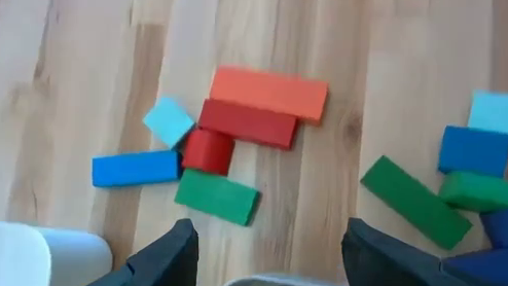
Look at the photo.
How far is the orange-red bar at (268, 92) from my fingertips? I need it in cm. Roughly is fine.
17 centimeters.
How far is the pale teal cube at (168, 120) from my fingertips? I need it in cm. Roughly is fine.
18 centimeters.
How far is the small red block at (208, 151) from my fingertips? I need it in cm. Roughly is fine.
16 centimeters.
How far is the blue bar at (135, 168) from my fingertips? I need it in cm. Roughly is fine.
19 centimeters.
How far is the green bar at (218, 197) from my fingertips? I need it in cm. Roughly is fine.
15 centimeters.
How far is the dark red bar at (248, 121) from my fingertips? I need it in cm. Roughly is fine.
16 centimeters.
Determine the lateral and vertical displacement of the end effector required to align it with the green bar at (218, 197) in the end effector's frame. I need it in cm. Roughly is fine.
Left by 3 centimeters / down by 4 centimeters.
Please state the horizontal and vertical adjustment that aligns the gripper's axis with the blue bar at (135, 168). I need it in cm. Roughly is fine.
Left by 9 centimeters / down by 3 centimeters.
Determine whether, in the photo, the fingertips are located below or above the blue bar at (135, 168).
Below.
